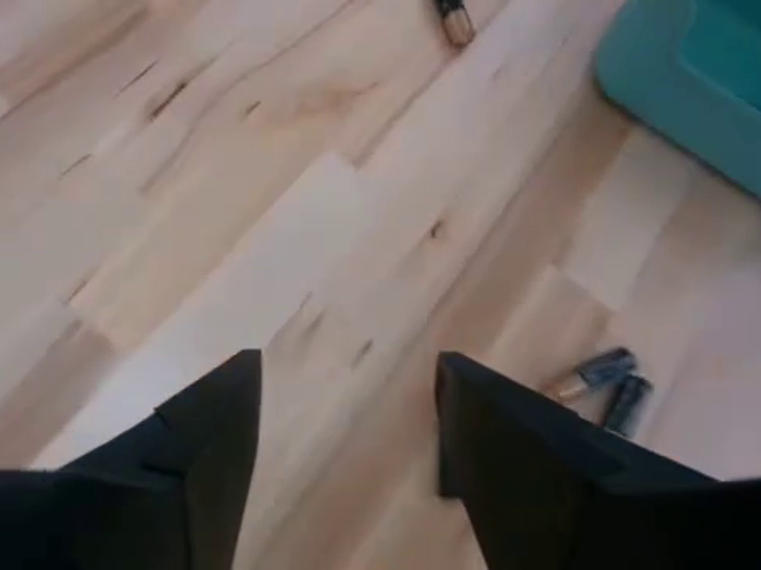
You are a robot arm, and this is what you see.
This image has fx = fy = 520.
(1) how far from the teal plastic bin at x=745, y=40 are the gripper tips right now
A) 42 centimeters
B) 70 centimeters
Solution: A)
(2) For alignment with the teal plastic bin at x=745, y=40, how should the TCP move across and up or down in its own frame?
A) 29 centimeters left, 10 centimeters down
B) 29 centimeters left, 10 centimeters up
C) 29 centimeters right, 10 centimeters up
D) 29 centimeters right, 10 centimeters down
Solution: C)
